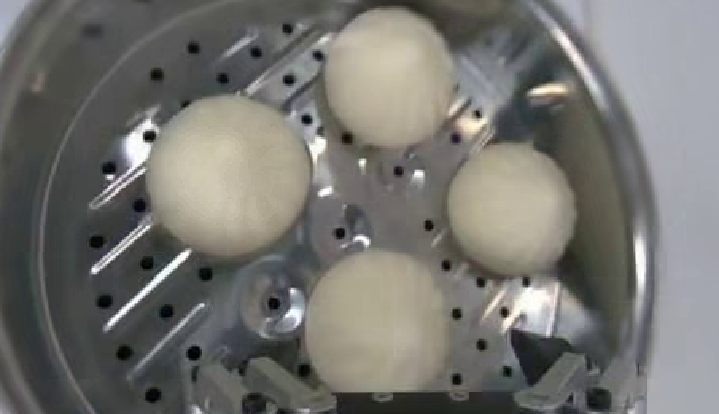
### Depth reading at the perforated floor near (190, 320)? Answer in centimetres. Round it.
25 centimetres

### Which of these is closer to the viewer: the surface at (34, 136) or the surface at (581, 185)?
The surface at (34, 136)

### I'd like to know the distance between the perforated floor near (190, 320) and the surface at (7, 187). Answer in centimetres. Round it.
10 centimetres

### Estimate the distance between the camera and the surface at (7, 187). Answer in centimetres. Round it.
20 centimetres

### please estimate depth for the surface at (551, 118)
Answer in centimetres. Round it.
31 centimetres

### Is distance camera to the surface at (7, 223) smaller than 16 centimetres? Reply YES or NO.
NO

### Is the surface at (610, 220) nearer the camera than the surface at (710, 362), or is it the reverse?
The surface at (610, 220)

